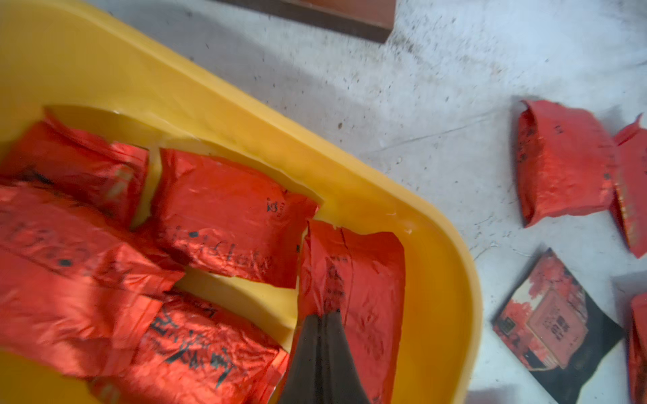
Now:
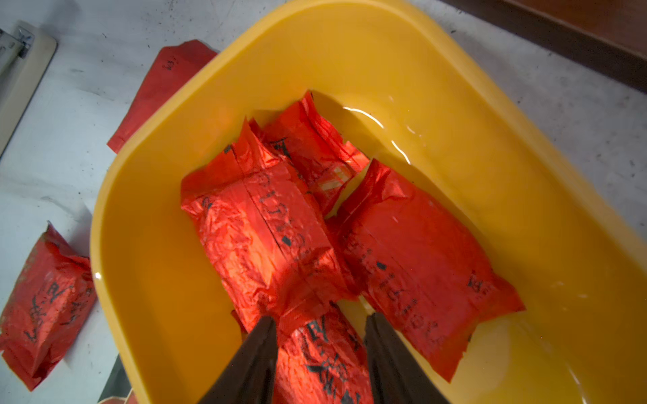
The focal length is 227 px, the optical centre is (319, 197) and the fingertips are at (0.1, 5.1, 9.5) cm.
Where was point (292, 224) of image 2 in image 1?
[65, 244]
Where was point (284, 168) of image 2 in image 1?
[28, 195]
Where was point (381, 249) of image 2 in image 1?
[189, 221]
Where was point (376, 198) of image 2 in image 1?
[171, 180]
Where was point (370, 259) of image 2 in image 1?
[182, 234]
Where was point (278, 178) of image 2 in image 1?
[25, 207]
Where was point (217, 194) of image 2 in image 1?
out of view
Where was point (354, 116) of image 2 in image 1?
[127, 117]
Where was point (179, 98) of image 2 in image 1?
out of view
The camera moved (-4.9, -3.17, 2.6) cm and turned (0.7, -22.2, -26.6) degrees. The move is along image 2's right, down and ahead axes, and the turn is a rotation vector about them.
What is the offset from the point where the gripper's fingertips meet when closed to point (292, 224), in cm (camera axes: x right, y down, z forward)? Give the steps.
Same point in image 1: (65, 244)
Lens distortion: small
Without the rotation = (65, 244) rotated by (-0.7, 22.2, 26.6) degrees = (210, 163)
Disparity in x = 210 − 292 = -82 px
Pixels from centre = 210 − 319 = -109 px
Depth = (focal length × move right − pixels from centre × move ahead) ÷ disparity = (227 × (-4.9) − (-109) × 2.6) ÷ (-82) = (-1112.3 − (-283.4)) ÷ (-82) = -828.9 ÷ (-82) = 10.1 cm
Right of the camera = (x − centre x) × depth ÷ focal length = (292 − 319) × 10.1 ÷ 227 = -1.2 cm
Down from the camera = (y − centre y) × depth ÷ focal length = (224 − 197) × 10.1 ÷ 227 = 1.2 cm
From the fingertips = (right, down, depth) − fingertips = (-1.2, 1.2, 10.1) − (0.1, 5.1, 9.5) = (-1.3, -3.9, 0.6) cm
Between the fingers? no
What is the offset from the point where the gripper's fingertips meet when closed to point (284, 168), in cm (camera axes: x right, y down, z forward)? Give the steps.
Same point in image 1: (28, 195)
Lens distortion: small
Without the rotation = (28, 195) rotated by (-0.7, 22.2, 26.6) degrees = (207, 121)
Disparity in x = 207 − 284 = -77 px
Pixels from centre = 207 − 319 = -112 px
Depth = (focal length × move right − pixels from centre × move ahead) ÷ disparity = (227 × (-4.9) − (-112) × 2.6) ÷ (-77) = (-1112.3 − (-291.2)) ÷ (-77) = -821.1 ÷ (-77) = 10.7 cm
Right of the camera ≈ -1.6 cm
Down from the camera ≈ -1.2 cm
From the fingertips = (right, down, depth) − fingertips = (-1.6, -1.2, 10.7) − (0.1, 5.1, 9.5) = (-1.7, -6.3, 1.2) cm
Between the fingers? no
